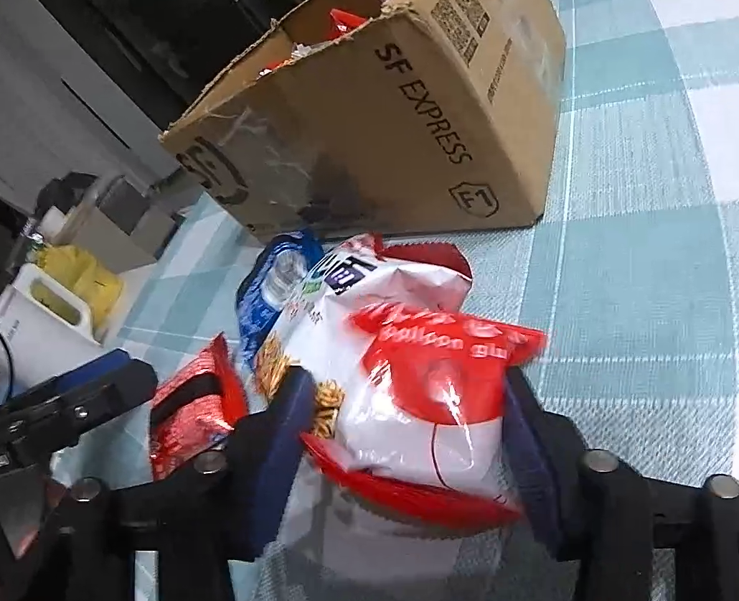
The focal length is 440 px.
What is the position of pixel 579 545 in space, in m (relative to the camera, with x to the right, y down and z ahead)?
(0.036, 0.044, 0.063)

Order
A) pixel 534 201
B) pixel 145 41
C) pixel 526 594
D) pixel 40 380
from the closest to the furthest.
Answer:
pixel 526 594 → pixel 534 201 → pixel 40 380 → pixel 145 41

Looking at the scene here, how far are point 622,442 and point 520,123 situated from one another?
5.03 inches

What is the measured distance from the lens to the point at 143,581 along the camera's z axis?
0.203 m

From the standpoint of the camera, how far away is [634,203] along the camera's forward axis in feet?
0.505

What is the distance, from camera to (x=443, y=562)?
0.412 feet

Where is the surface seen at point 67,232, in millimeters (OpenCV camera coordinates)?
(-991, -200, 1183)

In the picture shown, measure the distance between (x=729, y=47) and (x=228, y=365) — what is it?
34.7 centimetres

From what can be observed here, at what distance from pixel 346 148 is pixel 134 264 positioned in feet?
4.669

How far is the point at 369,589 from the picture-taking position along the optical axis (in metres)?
0.134

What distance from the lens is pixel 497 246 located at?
0.615 ft

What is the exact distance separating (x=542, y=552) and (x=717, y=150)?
0.566ft

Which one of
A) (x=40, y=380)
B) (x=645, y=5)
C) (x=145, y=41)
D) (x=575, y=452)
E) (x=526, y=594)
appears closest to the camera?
(x=575, y=452)

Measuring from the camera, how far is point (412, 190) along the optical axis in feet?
0.625

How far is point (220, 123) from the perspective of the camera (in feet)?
0.673

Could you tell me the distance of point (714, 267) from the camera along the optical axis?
0.389 ft

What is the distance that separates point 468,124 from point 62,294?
2.887ft

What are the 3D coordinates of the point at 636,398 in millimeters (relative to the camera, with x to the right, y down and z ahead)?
(82, 32, 117)

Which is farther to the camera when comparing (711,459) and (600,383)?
(600,383)

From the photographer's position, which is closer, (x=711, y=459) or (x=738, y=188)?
(x=711, y=459)

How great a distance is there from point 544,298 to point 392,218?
8.9 cm

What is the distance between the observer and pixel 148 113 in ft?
8.725

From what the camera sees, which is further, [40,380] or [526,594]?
[40,380]
